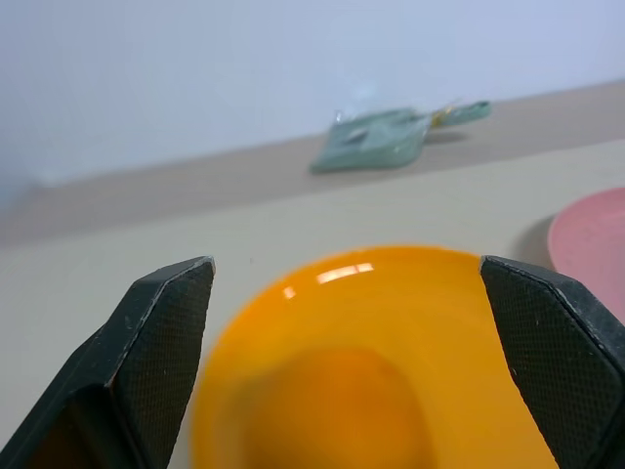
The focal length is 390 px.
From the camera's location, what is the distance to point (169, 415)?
72 millimetres

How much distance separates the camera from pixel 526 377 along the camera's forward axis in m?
0.081

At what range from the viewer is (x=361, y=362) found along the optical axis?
0.682 ft

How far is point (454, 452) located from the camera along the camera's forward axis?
0.522 ft

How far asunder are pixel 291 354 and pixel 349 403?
0.147ft

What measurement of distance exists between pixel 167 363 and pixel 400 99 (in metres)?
0.569

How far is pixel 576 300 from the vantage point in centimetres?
6.9

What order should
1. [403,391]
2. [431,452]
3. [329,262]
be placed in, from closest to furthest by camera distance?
[431,452] < [403,391] < [329,262]

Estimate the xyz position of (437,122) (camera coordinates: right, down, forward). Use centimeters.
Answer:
(14.8, -13.5, 45.7)

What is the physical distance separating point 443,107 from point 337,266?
426 millimetres

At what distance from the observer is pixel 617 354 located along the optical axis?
0.059 m

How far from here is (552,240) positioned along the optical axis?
0.250m

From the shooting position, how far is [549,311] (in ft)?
0.237

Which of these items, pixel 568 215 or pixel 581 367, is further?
pixel 568 215

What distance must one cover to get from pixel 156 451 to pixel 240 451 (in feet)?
0.389

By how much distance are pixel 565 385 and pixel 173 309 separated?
0.074 metres

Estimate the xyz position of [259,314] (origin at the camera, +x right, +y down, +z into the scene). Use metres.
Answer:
(-0.032, 0.047, 0.231)

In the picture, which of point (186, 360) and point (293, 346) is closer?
point (186, 360)

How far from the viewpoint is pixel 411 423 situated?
174 mm

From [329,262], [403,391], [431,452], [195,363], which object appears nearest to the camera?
[195,363]

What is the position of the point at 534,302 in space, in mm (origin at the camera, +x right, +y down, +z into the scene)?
(45, 13, 77)

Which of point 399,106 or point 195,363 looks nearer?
point 195,363
